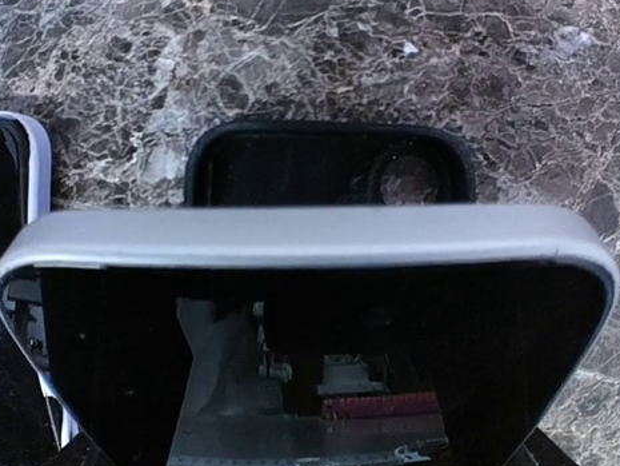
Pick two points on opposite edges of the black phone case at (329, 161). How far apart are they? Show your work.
Physical size ~ 7.8 cm
Edge pixels: (188, 161), (468, 161)
Size in pixels = 468 - 188 = 280 px
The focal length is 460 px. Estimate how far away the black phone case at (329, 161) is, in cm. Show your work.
Depth = focal length * physical size / size in pixels = 460 * 7.8 / 280 = 12.8 cm
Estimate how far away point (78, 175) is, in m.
0.128
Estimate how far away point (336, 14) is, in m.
0.125
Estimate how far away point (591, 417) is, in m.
0.124
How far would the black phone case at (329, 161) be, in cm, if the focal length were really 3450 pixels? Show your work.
Depth = focal length * physical size / size in pixels = 3450 * 7.8 / 280 = 96.1 cm
